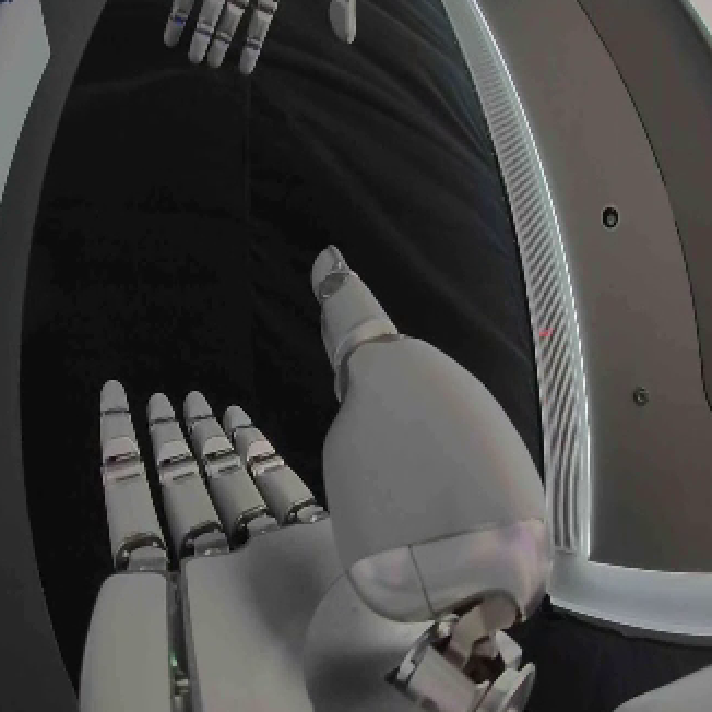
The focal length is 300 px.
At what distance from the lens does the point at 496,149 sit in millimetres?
1288

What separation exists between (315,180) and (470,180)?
2.279ft

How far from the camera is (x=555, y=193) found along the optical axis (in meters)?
1.102

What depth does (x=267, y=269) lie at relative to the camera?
0.620 m

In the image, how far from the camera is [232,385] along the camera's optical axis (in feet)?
1.839

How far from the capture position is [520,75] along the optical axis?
1.156m

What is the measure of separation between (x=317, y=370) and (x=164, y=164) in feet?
1.712

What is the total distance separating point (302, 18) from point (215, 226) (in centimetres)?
77.4

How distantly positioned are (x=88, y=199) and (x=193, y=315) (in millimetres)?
327

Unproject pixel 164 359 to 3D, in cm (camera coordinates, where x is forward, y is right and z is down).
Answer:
(49.8, -37.2, 0.7)

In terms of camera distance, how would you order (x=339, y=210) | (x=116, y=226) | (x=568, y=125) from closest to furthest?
(x=116, y=226) < (x=339, y=210) < (x=568, y=125)

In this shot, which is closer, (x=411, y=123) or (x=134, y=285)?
(x=134, y=285)

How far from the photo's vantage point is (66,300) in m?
0.395

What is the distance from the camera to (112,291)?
1.482ft

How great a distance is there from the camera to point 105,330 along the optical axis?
44.0cm

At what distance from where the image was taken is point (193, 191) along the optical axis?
0.549m

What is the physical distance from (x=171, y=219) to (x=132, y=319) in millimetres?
193

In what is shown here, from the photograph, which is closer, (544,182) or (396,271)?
(396,271)

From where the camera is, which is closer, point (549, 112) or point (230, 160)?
point (230, 160)

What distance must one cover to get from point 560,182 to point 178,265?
150.5 centimetres

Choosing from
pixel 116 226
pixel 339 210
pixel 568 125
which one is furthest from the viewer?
pixel 568 125

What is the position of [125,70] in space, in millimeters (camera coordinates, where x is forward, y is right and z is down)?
(458, -571, -584)

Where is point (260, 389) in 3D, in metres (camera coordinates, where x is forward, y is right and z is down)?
(0.590, -0.197, 0.057)
